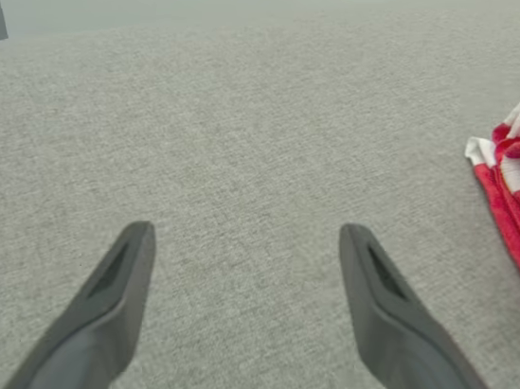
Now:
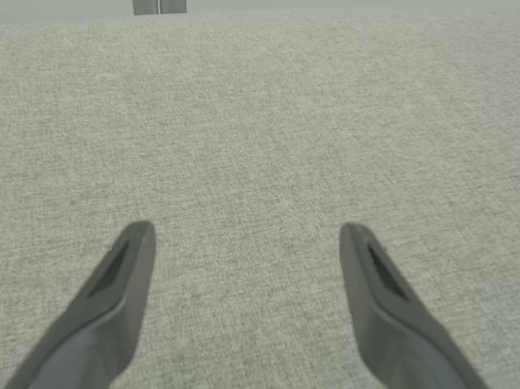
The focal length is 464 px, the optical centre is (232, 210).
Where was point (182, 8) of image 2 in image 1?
[0, 32]
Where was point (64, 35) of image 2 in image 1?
out of view
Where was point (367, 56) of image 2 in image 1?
[137, 84]
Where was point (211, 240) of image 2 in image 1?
out of view
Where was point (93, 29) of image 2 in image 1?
out of view
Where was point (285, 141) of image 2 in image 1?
[4, 207]
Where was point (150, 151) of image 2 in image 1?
out of view
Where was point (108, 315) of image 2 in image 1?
on the gripper
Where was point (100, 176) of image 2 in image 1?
out of view
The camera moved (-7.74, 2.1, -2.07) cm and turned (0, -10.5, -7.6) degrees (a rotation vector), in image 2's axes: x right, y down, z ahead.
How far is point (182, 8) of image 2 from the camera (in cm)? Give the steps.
In image 1: (0, 32)
Lens distortion: small
Corrected for the turn = (0, 32) rotated by (0, 10.5, 7.6) degrees = (121, 22)
Disparity in x = 121 − 182 = -61 px
Pixels from centre = 121 − 232 = -111 px
Depth = (focal length × move right − pixels from centre × move ahead) ÷ disparity = (464 × (-7.74) − (-111) × (-2.07)) ÷ (-61) = (-3591.36 − 229.77) ÷ (-61) = -3821.13 ÷ (-61) = 62.6 cm
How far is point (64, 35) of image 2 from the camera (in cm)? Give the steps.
In image 1: out of view, so can't triangulate
Depth ≈ 30.0 cm
